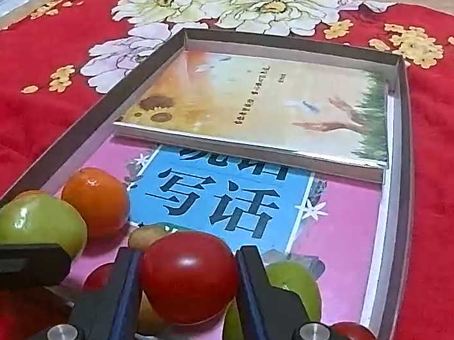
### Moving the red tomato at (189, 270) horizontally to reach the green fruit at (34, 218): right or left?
Left

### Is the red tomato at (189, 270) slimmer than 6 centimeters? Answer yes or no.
Yes

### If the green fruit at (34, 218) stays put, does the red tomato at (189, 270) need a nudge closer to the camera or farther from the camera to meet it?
Farther

